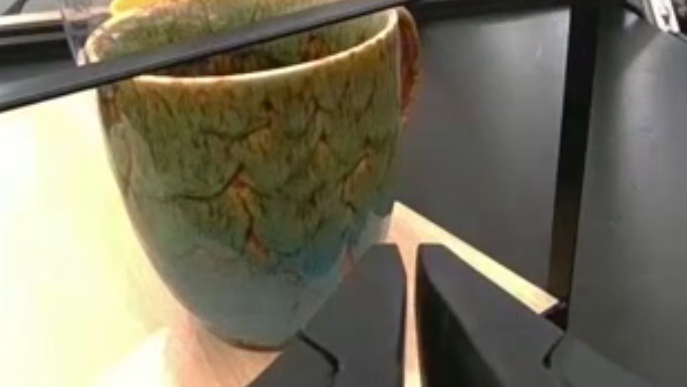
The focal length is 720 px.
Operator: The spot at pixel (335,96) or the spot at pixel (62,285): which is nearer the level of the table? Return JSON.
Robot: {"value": "spot at pixel (62,285)"}
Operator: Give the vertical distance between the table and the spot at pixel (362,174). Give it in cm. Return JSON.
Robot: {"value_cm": 12.1}
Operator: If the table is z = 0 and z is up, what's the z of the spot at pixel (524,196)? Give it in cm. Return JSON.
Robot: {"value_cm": 0.0}
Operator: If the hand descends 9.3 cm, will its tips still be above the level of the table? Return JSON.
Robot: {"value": true}
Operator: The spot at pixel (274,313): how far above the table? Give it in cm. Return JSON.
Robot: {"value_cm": 7.3}
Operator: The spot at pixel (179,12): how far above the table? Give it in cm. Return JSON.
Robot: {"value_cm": 15.6}
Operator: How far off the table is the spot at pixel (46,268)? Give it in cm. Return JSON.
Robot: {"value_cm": 4.6}
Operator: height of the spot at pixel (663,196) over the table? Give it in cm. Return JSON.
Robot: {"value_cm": 0.0}
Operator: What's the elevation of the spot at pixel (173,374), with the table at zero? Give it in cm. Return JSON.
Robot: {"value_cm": 4.7}
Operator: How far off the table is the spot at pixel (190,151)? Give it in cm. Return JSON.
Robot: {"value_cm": 14.1}
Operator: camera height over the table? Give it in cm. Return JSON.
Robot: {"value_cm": 23.6}
